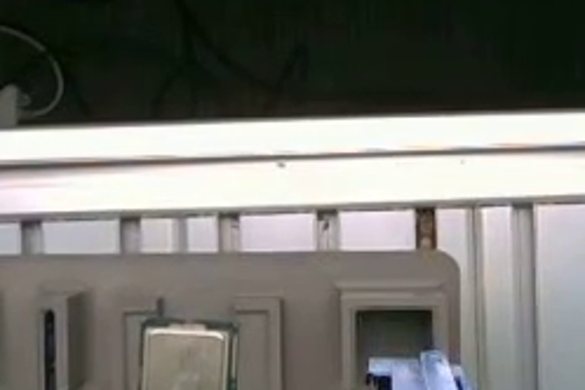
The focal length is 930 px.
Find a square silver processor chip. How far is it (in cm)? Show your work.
Location: (184, 355)
Edge pixels: (143, 365), (232, 369)
Apparent size = sqrt((232 - 143)**2 + (369 - 365)**2) = 89 px
Physical size ~ 3.4 cm
Distance = focal length * physical size / apparent size = 930 * 3.4 / 89 = 35.5 cm
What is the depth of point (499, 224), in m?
0.379
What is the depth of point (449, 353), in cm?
37.1
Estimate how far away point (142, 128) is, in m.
0.374
